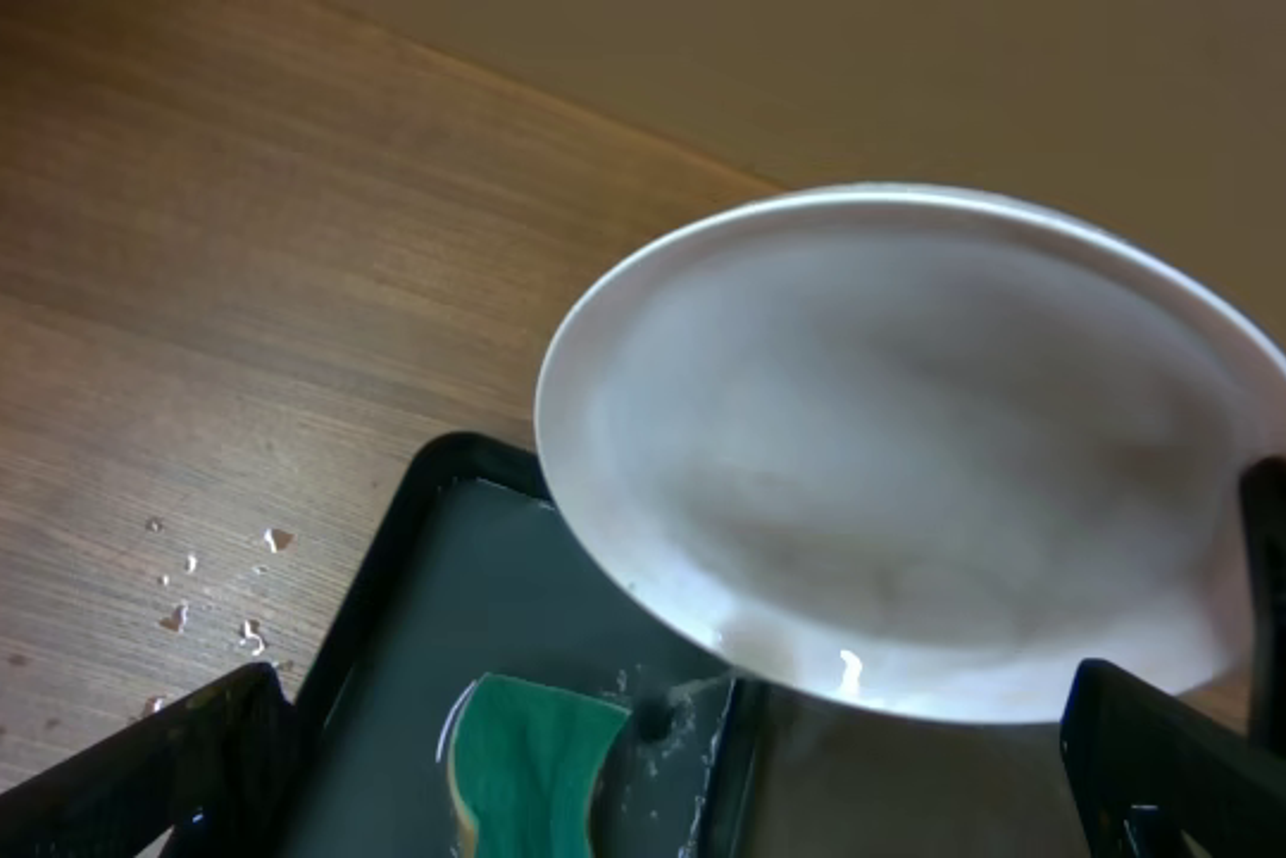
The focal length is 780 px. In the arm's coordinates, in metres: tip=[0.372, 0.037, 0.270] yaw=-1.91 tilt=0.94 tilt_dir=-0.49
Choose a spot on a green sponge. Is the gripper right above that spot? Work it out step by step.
Green sponge: at (532, 735)
Where the gripper would land: (547, 788)
Offset right in the picture ≈ -0.009 m
Offset up in the picture ≈ 0.021 m
Picture right, in the arm's axes = (cos(yaw), sin(yaw)) = (cos(-1.91), sin(-1.91)) = (-0.333, -0.943)
Picture up, in the arm's axes = (-sin(yaw), cos(yaw)) = (0.943, -0.333)
Move = offset right × picture right + offset up × picture up = -0.009 × (-0.333, -0.943) + 0.021 × (0.943, -0.333) = (0.023, 0.001) m
New position = tip + move = (0.372, 0.037) + (0.023, 0.001) = (0.395, 0.038) m
Length of the move = √(0.023² + 0.001²) = 0.023 m
Lined up (within 0.02 m)? 0.023 ≥ 0.02, so no
